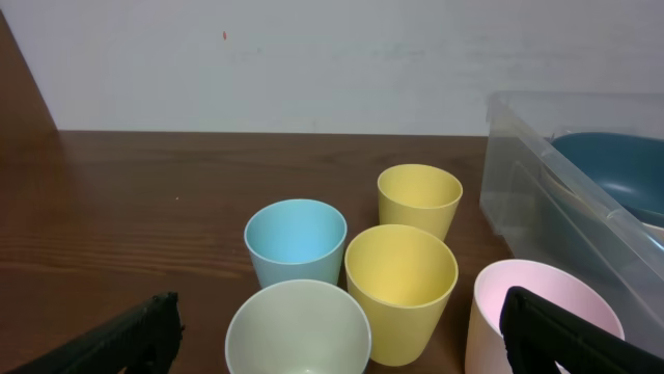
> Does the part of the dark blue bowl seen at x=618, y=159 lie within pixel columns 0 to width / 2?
No
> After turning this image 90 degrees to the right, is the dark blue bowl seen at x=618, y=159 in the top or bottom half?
Bottom
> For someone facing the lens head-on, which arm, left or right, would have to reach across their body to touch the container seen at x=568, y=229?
Right
